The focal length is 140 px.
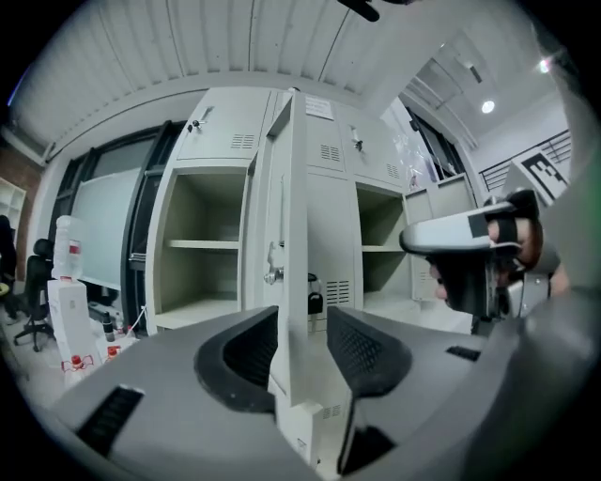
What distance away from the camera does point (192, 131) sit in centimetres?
34.2

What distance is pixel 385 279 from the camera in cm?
63.8

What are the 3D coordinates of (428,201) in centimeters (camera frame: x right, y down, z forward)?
(47.2, -14.7, 41.8)

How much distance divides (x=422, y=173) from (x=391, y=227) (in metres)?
0.513

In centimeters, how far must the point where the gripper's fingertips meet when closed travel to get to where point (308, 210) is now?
31.2

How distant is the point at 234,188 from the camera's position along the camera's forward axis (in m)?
0.486

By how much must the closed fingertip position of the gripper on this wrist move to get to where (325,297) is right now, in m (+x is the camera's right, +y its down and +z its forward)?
(0.053, 0.098, 0.250)

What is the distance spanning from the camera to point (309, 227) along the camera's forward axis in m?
0.382

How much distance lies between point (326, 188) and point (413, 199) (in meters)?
0.381

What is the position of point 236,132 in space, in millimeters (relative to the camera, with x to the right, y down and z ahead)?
(-219, -356, 376)

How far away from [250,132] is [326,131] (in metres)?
0.281

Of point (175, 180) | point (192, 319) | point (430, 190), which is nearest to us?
point (192, 319)

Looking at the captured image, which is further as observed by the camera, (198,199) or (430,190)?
(198,199)

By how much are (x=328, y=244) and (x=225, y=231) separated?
56.7 cm

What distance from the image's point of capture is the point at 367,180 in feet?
1.518

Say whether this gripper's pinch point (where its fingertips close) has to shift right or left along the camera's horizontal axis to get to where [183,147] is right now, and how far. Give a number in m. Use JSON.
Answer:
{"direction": "left", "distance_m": 0.391}

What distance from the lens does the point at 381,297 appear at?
0.547 metres

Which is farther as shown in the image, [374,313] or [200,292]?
[200,292]

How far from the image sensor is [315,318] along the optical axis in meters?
0.345

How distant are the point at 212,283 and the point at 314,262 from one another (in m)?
0.578

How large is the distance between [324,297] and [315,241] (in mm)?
151

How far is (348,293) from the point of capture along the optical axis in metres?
0.377

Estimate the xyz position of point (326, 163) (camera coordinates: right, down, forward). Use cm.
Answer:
(7.9, -25.4, 43.1)

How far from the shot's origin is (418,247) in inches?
4.04

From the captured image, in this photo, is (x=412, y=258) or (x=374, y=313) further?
(x=412, y=258)

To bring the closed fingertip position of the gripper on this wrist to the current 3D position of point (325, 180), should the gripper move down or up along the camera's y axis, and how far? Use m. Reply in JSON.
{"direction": "up", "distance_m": 0.240}

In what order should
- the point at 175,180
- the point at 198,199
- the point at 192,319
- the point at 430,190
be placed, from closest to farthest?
1. the point at 192,319
2. the point at 175,180
3. the point at 430,190
4. the point at 198,199
